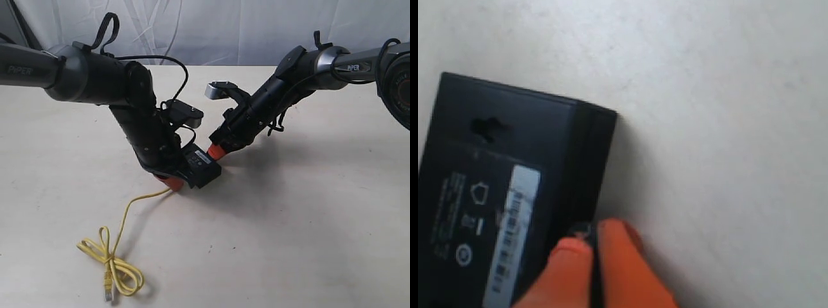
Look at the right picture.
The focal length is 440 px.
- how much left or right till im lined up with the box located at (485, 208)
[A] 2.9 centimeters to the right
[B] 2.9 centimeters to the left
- B
